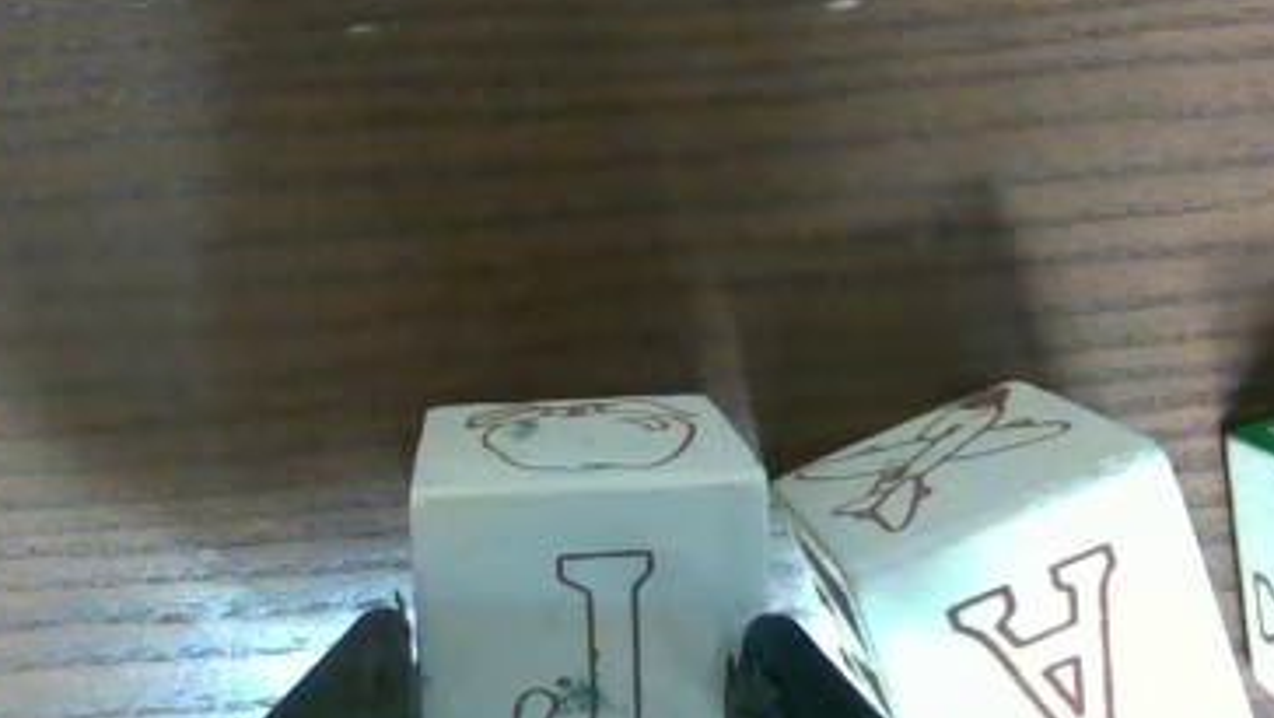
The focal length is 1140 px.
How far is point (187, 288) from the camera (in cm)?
11.9
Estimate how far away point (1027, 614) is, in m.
0.10
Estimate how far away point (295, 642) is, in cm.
12.5
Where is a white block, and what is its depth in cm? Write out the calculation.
Location: (586, 499)
Opposite edges: (418, 607), (764, 590)
Size in pixels = √((764 - 418)² + (607 - 590)²) = 346 px
Actual size ≈ 2.8 cm
Depth = focal length · actual size / size in pixels = 1140 · 2.8 / 346 = 9.2 cm
